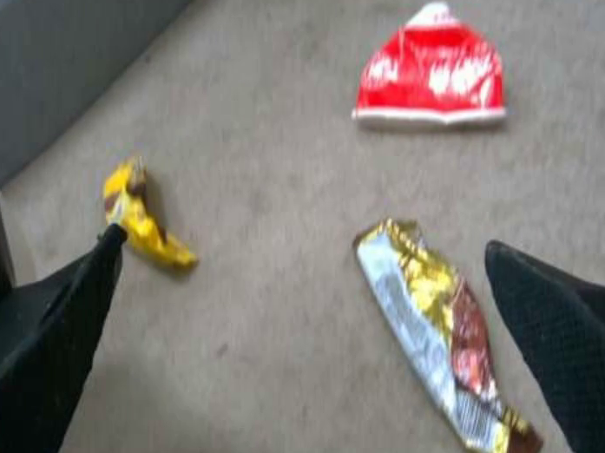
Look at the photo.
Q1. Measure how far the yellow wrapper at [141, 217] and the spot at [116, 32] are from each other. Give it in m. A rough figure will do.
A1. about 0.43 m

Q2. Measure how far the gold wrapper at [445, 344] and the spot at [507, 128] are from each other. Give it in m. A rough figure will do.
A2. about 0.21 m

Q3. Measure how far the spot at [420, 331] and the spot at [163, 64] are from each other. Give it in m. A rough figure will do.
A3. about 0.56 m

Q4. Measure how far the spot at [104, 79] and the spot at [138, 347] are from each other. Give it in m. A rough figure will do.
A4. about 0.50 m

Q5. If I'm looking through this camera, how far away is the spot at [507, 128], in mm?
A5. about 416 mm

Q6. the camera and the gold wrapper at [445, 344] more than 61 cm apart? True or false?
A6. false

